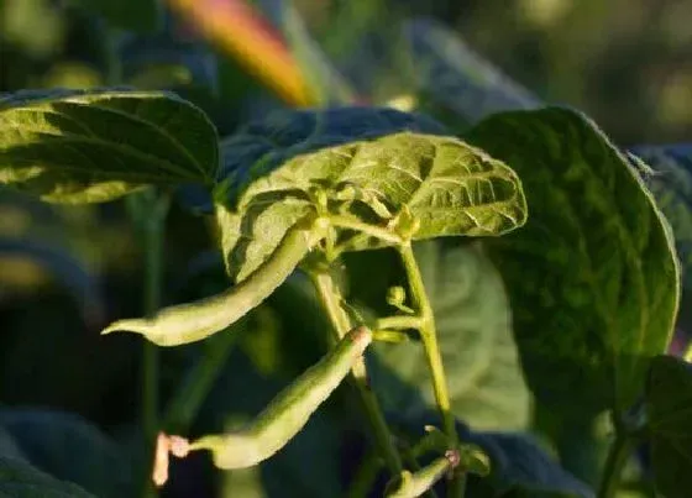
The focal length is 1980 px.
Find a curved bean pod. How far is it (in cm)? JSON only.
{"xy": [230, 299], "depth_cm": 46.8}
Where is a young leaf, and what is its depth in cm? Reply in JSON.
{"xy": [581, 261], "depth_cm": 58.8}
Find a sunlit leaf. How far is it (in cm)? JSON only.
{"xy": [367, 171], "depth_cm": 49.9}
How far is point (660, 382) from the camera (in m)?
0.563
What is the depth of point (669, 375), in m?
0.556
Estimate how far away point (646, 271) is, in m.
0.569
